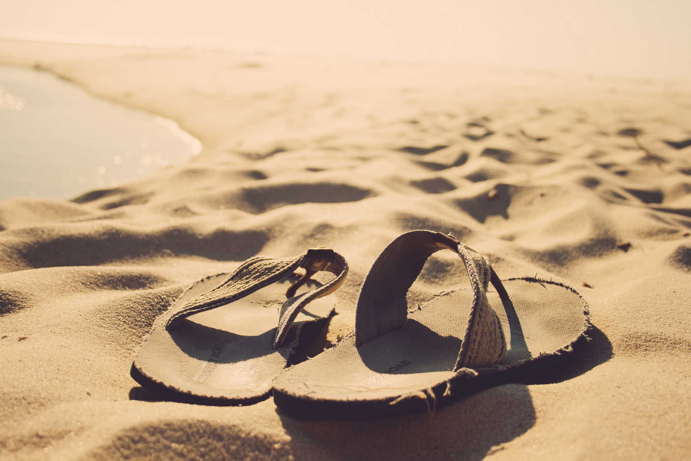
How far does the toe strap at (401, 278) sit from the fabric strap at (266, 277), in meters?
I get 0.109 m.
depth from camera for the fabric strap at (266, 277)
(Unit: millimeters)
Maybe 444 mm.
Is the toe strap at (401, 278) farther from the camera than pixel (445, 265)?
No.
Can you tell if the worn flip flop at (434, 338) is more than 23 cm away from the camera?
Yes.
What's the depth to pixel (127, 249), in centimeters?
I'd estimate 58.0 cm.
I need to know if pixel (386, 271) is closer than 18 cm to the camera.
No.
